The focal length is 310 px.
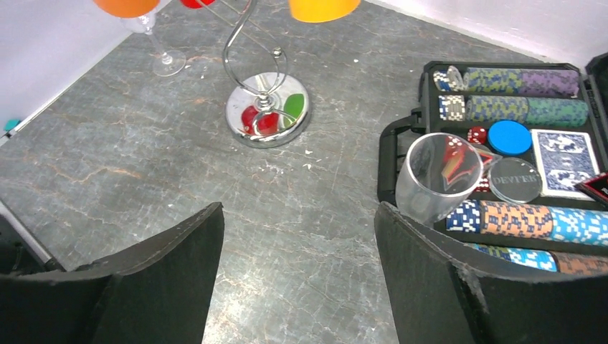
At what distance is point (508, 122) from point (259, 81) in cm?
37.9

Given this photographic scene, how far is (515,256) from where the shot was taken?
325mm

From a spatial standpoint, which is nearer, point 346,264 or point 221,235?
point 221,235

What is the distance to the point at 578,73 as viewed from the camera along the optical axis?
0.429 meters

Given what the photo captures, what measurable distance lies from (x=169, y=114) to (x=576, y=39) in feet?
2.239

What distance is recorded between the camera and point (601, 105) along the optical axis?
40.1 cm

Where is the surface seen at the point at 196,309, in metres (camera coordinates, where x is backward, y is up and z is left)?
(-0.109, -0.048, 0.038)

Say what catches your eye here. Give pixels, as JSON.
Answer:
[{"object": "clear tumbler", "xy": [438, 175]}, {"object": "clear wine glass", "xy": [162, 51]}]

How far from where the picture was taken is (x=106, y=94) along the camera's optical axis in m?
0.598

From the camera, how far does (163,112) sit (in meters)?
0.560

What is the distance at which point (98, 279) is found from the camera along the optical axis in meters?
0.059

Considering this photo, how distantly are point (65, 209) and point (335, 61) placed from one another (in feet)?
1.705

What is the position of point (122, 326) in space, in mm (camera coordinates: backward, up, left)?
(-66, -33, 38)

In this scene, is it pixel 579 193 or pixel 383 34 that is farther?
pixel 383 34

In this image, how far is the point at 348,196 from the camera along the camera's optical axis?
0.447 metres

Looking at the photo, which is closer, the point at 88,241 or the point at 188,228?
the point at 188,228

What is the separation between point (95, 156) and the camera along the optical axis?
535mm

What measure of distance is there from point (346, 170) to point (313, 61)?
23.3 centimetres
